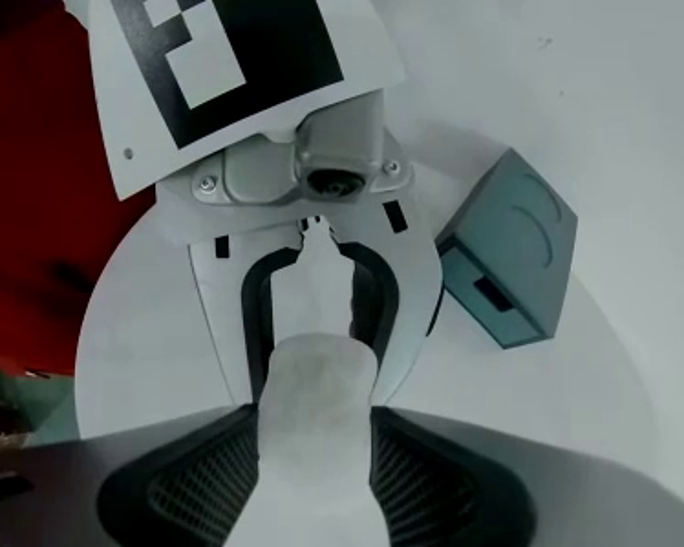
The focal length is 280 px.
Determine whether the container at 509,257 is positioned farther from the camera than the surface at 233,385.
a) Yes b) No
a)
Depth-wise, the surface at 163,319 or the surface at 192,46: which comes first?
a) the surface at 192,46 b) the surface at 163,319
a)
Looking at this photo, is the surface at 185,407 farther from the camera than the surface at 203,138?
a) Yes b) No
a)
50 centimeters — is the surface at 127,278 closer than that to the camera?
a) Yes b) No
a)
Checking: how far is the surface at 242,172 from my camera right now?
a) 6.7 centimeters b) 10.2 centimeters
b)
